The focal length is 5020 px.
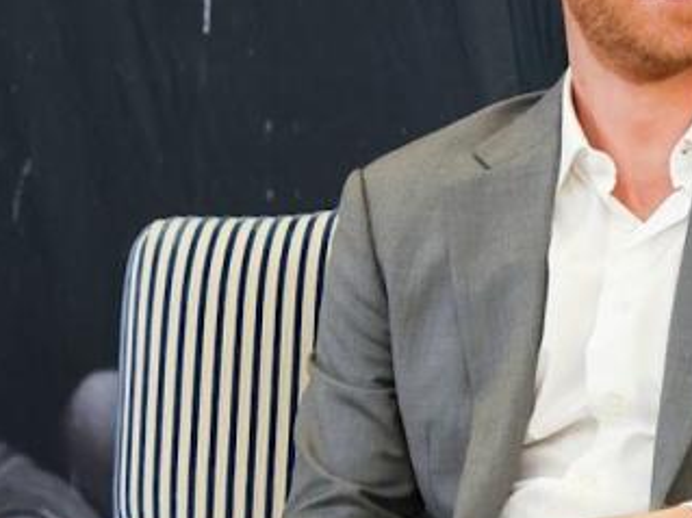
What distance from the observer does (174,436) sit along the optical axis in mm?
6368

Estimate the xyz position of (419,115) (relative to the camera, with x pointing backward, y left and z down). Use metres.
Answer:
(-7.63, -0.11, -0.22)

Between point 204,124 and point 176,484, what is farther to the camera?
point 204,124

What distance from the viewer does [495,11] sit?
7.59 meters

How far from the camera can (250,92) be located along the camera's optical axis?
7.69 m

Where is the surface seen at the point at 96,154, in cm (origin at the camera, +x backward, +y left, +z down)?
(-774, 38, -16)

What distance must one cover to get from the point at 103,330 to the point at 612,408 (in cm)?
234

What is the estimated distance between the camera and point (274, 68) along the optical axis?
7685 mm

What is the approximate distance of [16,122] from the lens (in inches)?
305

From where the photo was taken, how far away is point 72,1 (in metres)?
7.72

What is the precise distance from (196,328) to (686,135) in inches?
35.4

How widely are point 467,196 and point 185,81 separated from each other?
1913 mm

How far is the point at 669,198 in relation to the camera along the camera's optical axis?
575 centimetres

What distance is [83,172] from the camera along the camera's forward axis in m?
7.74

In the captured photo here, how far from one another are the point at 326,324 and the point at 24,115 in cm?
185

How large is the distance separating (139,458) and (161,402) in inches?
3.0

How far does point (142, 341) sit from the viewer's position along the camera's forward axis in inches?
256

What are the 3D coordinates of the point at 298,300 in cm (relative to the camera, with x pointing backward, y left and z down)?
(-647, 6, 5)

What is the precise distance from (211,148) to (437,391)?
2083 millimetres

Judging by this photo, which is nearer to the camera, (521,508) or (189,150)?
(521,508)

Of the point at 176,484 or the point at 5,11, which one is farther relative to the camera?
the point at 5,11
